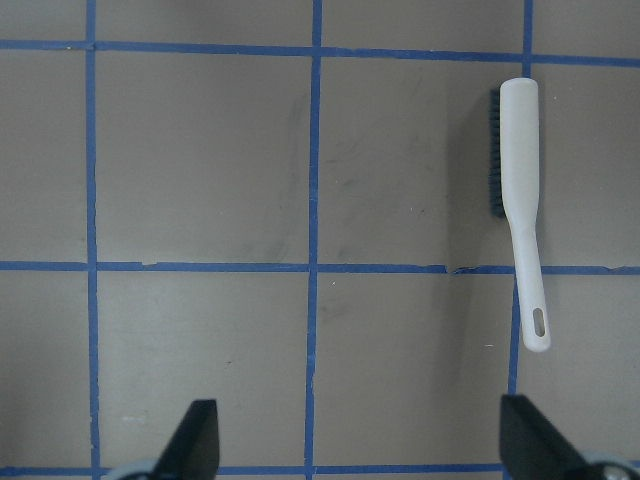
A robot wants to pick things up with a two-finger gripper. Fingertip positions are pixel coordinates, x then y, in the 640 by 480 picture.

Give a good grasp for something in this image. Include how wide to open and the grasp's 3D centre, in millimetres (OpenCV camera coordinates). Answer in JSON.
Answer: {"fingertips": [[484, 221], [543, 195]], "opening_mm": 72, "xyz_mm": [208, -32, 511]}

